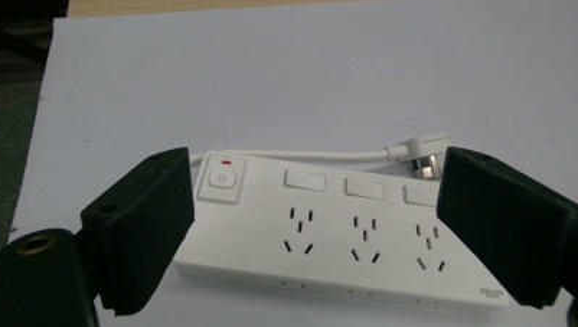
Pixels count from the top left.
Q: What's the straight distance from the surface at (420,42) over to the surface at (105,71), in centimeters? Number only.
A: 34.7
Q: Quick sanity check: the surface at (476,236) more than 20cm out from the camera? Yes or no?
A: No.
Q: Between the surface at (105,71) and the surface at (420,42), which is nearer the lens?
A: surface at (105,71)
Q: Tell me how far into the scene the surface at (338,236) sits, measured from the camera. [centimeters] Number only.
A: 20.7
Q: I want to know how far the surface at (189,12) is from the camera. [centimeters] Number only.
A: 36.7
